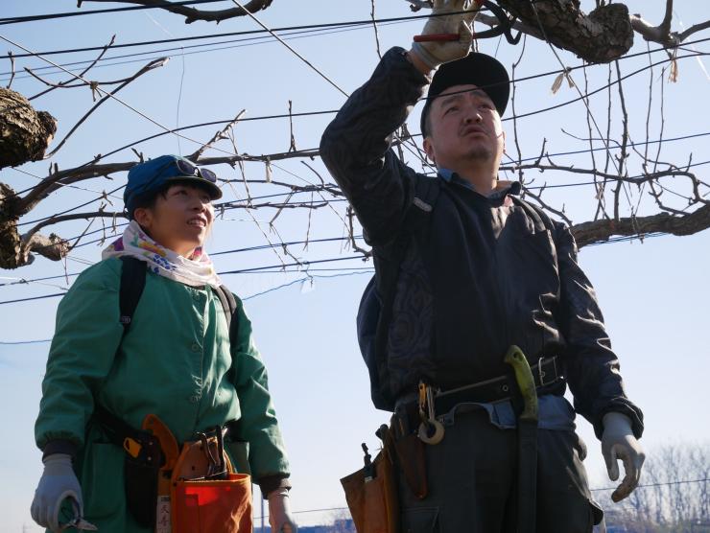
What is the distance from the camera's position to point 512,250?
273 centimetres

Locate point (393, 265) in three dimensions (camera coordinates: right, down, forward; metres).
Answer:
(0.11, 0.00, 2.72)

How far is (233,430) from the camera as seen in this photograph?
314 centimetres

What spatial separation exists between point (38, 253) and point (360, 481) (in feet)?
12.9

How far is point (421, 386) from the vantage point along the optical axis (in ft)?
8.29

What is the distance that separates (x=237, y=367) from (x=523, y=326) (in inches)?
42.0

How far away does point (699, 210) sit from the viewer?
5184mm

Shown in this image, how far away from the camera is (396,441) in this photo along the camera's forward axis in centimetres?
259

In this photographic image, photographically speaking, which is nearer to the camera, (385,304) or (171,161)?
(385,304)

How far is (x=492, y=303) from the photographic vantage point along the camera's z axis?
8.45ft

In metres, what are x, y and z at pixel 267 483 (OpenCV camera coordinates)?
(-0.29, 0.71, 3.13)

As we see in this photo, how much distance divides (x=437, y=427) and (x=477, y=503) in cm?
22

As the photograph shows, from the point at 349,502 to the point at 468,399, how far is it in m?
0.52

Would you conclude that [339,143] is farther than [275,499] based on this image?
No

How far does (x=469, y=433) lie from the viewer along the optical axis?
2.45 metres

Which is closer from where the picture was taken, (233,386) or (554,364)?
(554,364)

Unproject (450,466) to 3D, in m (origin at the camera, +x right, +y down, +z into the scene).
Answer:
(0.24, 0.51, 2.44)

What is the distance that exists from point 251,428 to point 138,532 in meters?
0.55

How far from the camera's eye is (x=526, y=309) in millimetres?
2594

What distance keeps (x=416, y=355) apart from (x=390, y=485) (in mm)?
361

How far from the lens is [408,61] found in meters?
2.51
